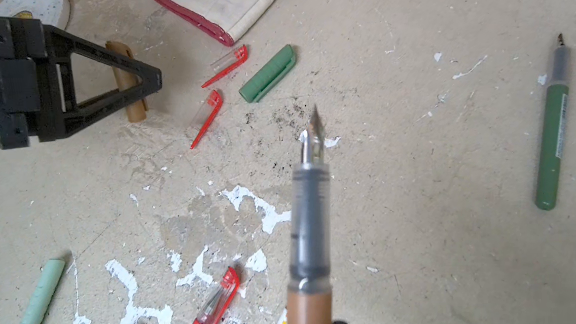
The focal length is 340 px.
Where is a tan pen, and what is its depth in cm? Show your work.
Position in the image: (308, 293)
Edges: (289, 282), (330, 283)
Size in the image = sqrt((330 - 289)**2 + (283 - 282)**2) = 41 px
Actual size ~ 1.0 cm
Depth = focal length * actual size / size in the image = 340 * 1.0 / 41 = 8.3 cm
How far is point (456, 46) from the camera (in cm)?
26.5
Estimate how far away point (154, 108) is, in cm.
31.1
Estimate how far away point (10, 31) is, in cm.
17.7
